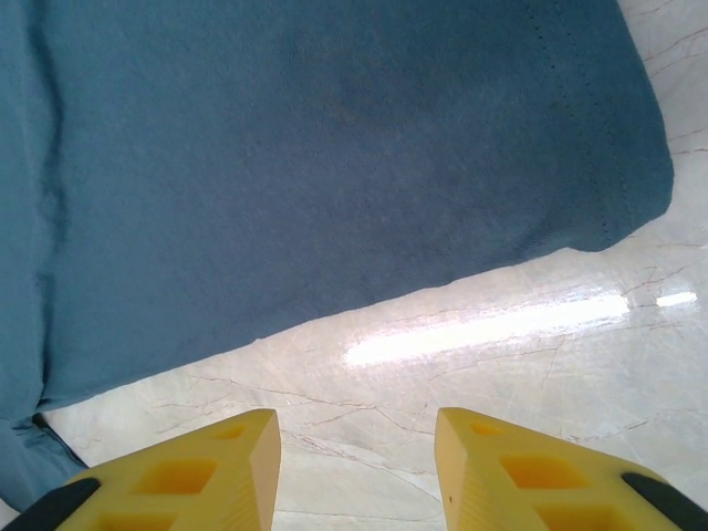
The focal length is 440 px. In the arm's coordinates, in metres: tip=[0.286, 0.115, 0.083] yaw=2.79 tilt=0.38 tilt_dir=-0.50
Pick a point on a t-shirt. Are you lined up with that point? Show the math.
T-shirt: pixel (332, 144)
Spot straight below the gripper: (430, 288)
Error right in the picture ≈ -0.036 m
Error up in the picture ≈ 0.049 m
Picture right, in the arm's axes = (cos(yaw), sin(yaw)) = (cos(2.79), sin(2.79)) = (-0.939, 0.344)
Picture up, in the arm's axes = (-sin(yaw), cos(yaw)) = (-0.344, -0.939)
Move = error right × picture right + error up × picture up = -0.036 × (-0.939, 0.344) + 0.049 × (-0.344, -0.939) = (0.017, -0.058) m
New position = tip + move = (0.286, 0.115) + (0.017, -0.058) = (0.303, 0.057) m
Distance to move = √(0.017² + (-0.058)²) = 0.060 m
Lined up (within 0.02 m)? 0.060 ≥ 0.02, so no
